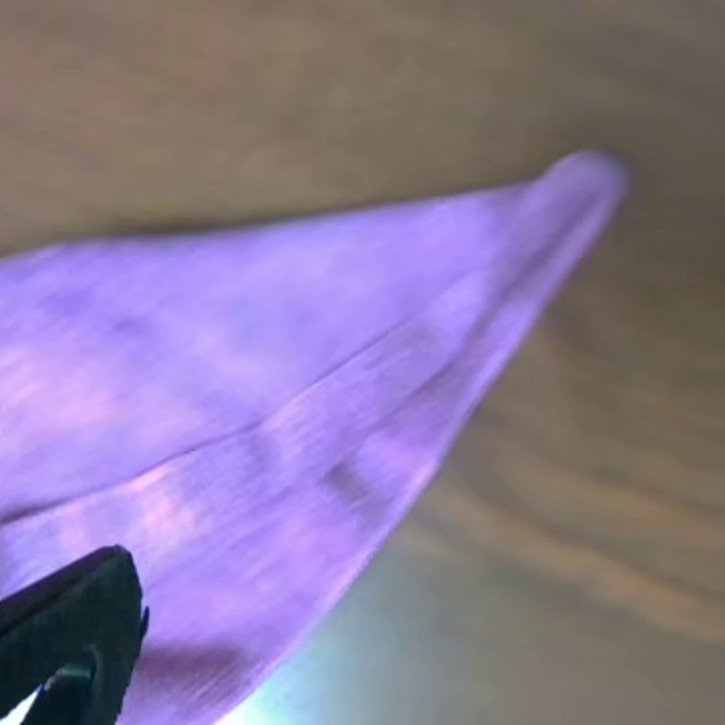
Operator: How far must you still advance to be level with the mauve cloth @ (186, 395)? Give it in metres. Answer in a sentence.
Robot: In the gripper's forward direction, the gap from the tips to the mauve cloth @ (186, 395) measures 0.145 metres.
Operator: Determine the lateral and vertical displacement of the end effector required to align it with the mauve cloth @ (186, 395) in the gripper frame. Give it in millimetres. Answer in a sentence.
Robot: Aligning the claw with the mauve cloth @ (186, 395) in gripper coordinates takes 99 millimetres left and 43 millimetres down.
